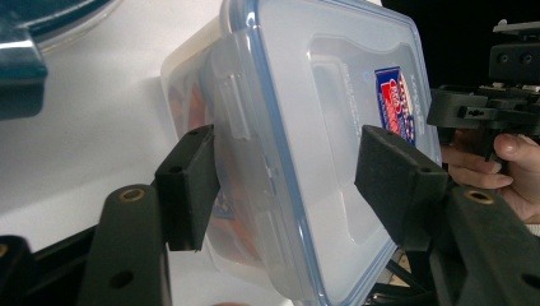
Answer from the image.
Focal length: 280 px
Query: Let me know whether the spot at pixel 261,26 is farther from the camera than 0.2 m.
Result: No.
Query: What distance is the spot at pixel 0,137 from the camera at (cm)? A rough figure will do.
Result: Approximately 9 cm.
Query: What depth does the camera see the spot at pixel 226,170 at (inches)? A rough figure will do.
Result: Close to 4 in.
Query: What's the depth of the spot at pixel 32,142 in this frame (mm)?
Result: Close to 99 mm.
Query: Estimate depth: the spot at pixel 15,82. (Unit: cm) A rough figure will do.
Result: Roughly 5 cm.
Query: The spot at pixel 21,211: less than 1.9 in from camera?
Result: No.
